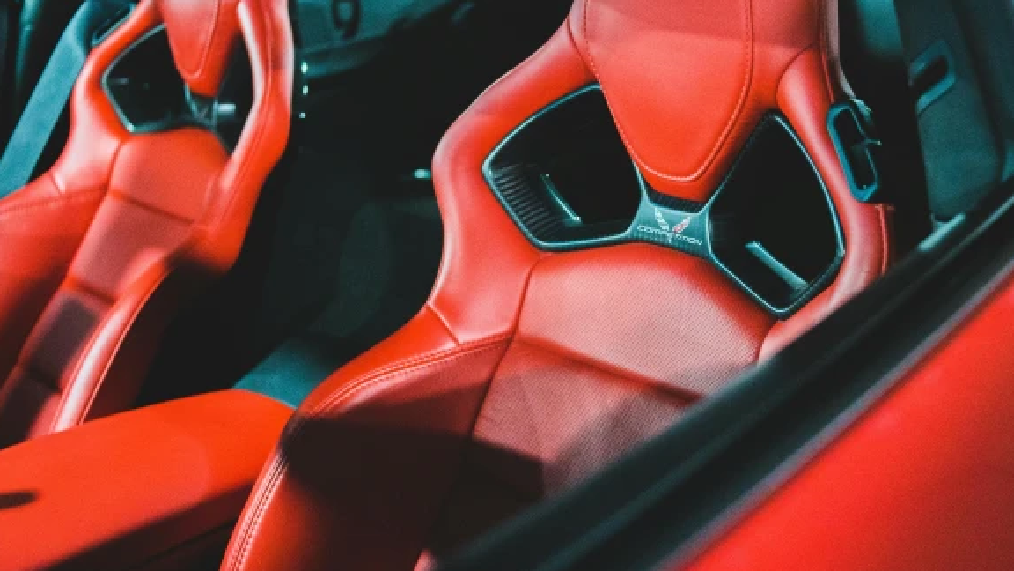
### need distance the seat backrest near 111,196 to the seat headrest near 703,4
Roughly 839mm in a straight line.

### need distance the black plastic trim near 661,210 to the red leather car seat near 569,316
Roughly 117mm in a straight line.

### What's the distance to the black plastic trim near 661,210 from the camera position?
989mm from the camera.

